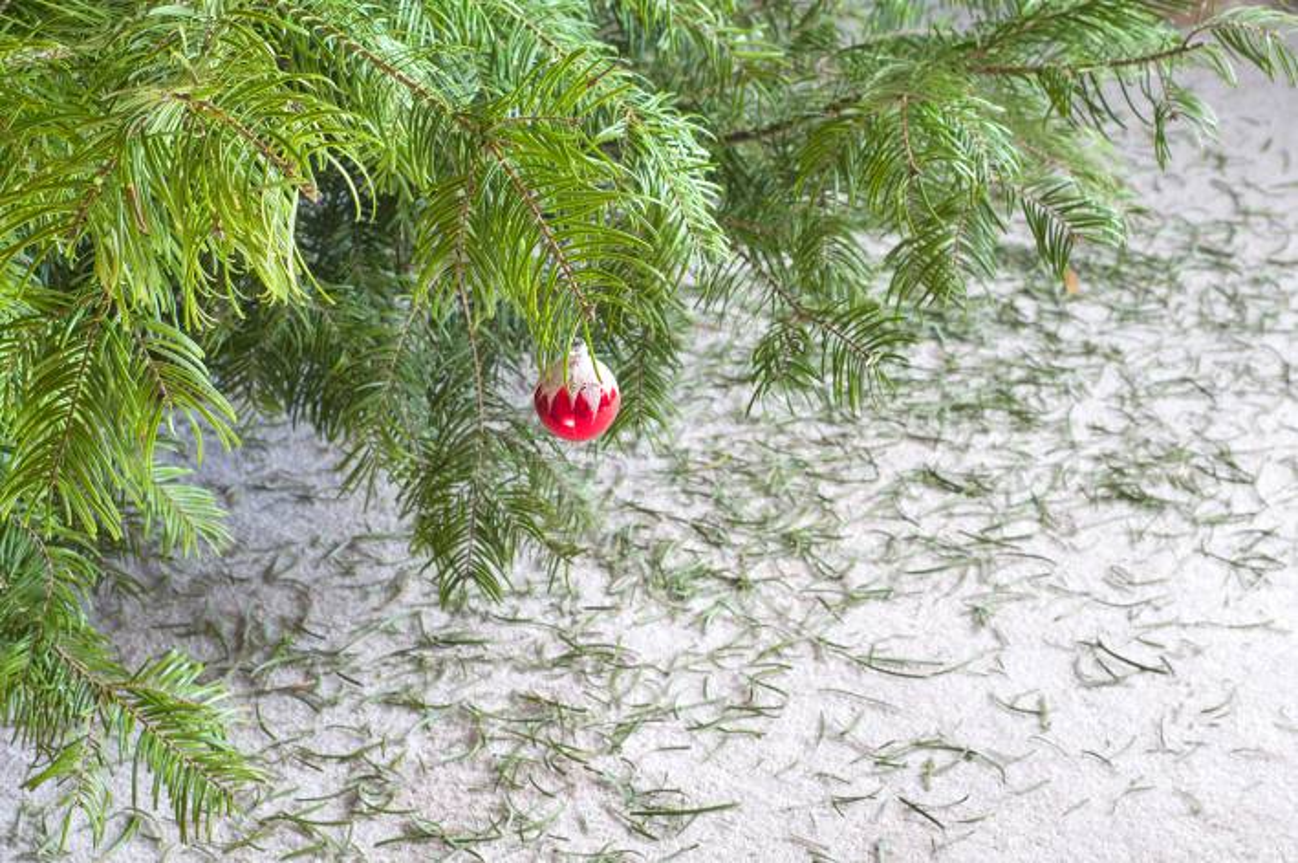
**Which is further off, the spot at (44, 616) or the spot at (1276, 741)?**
My answer is the spot at (1276, 741).

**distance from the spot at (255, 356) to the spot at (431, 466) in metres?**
~0.12 m

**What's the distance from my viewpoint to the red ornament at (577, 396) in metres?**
That's 1.06 m.

